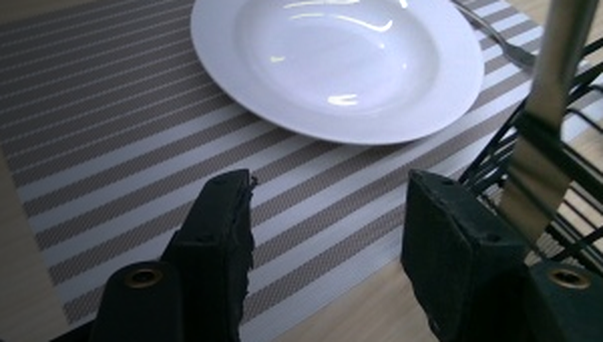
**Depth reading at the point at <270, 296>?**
Somewhere near 0.233 meters.

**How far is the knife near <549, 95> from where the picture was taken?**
The depth is 0.137 meters.

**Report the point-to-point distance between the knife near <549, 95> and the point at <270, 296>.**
About 0.163 meters apart.

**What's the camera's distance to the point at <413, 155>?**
Close to 0.305 meters.

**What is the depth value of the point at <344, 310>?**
Close to 0.235 meters.

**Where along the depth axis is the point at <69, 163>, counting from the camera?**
Roughly 0.263 meters.

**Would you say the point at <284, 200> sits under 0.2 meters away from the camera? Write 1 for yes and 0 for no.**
0

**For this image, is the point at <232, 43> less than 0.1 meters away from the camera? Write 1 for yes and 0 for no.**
0

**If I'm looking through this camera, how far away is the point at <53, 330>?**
Looks like 0.208 meters.

